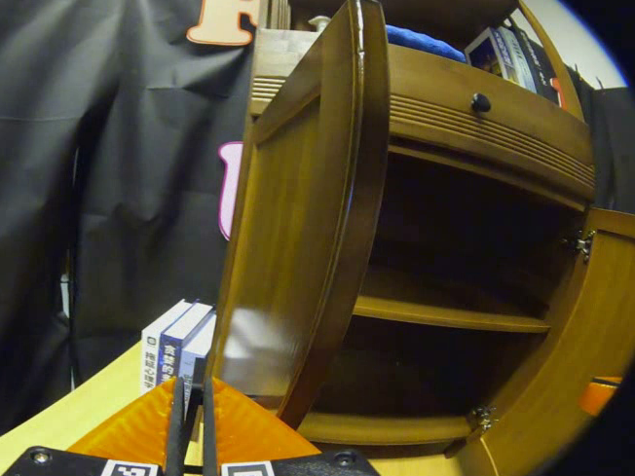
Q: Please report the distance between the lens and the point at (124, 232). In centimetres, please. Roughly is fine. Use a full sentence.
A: In this image, the depth of the point at (124, 232) is roughly 62cm.
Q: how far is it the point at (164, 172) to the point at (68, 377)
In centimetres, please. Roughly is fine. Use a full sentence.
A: The vector from the point at (164, 172) to the point at (68, 377) has a length of 70cm.
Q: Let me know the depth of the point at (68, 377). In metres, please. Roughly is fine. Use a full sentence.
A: The point at (68, 377) has a depth from the camera of 0.57m.
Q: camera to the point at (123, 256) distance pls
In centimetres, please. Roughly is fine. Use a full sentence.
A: Relative to the camera, the point at (123, 256) sits at a depth of 62cm.
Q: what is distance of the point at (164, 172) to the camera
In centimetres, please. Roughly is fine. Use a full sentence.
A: In camera coordinates, the point at (164, 172) has a depth of 62cm.
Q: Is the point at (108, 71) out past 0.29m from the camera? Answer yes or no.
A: yes
